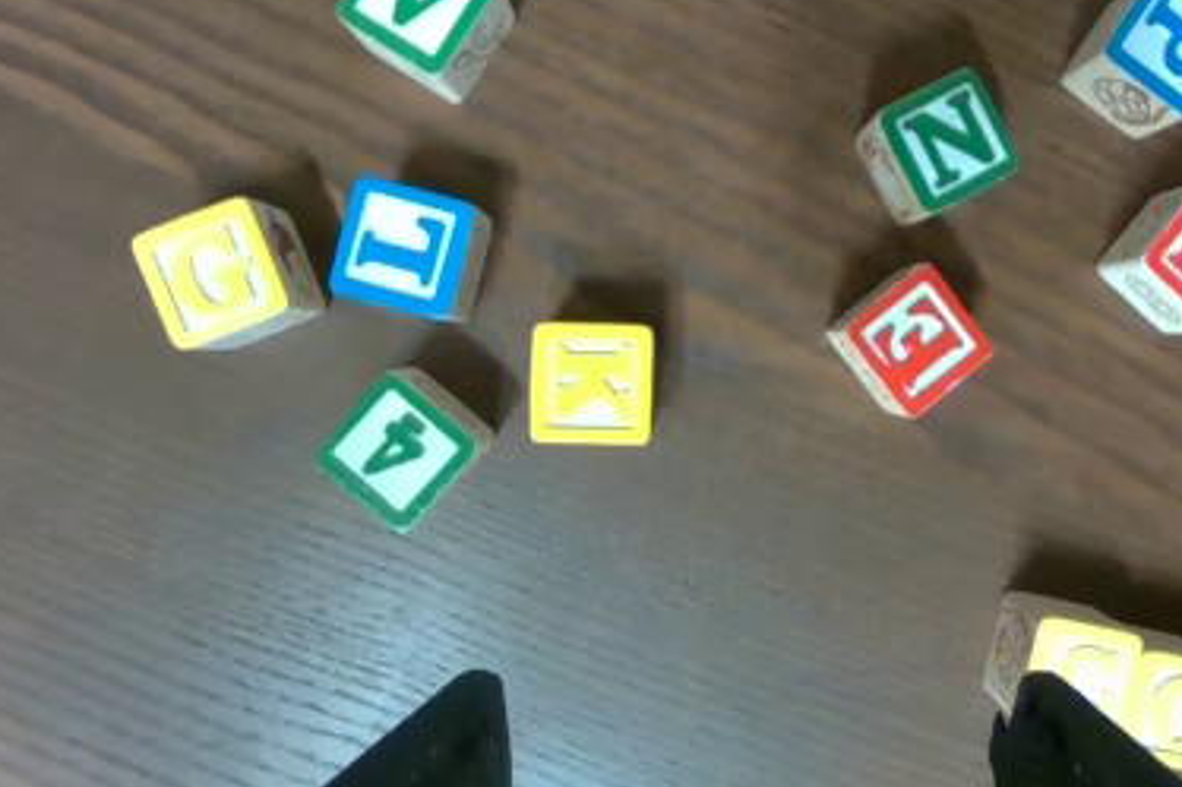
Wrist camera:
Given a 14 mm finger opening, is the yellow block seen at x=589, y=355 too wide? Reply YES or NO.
YES
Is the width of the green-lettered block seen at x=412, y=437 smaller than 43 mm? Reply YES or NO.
YES
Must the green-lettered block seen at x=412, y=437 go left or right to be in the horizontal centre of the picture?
right
